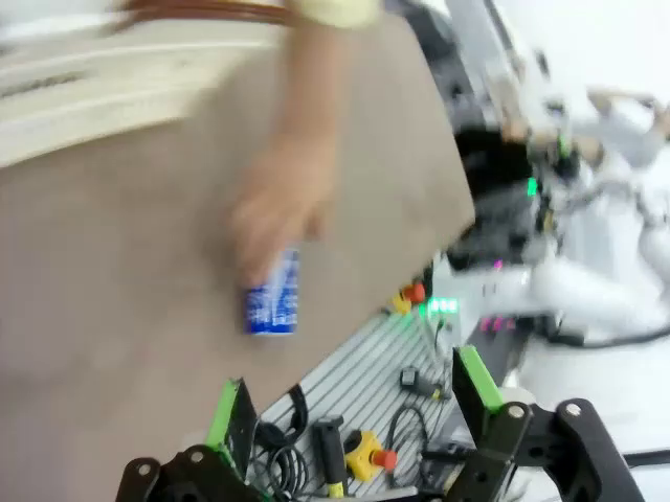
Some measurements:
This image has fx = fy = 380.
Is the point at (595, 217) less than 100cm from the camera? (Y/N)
N
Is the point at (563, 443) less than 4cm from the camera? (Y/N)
N
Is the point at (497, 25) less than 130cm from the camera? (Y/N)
N
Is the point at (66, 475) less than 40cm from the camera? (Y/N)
Y
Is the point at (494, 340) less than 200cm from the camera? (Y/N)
N
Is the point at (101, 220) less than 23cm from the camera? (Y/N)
N
